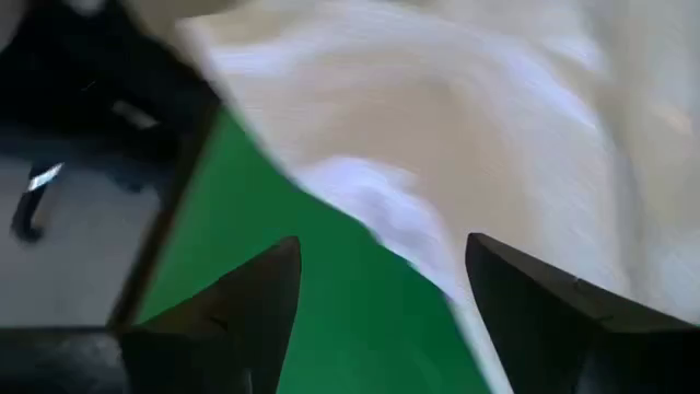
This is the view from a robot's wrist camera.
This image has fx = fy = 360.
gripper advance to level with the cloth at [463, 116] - 13 centimetres
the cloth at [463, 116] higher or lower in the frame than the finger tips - higher
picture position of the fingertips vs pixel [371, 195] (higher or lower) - lower
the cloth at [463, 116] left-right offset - 6 centimetres right
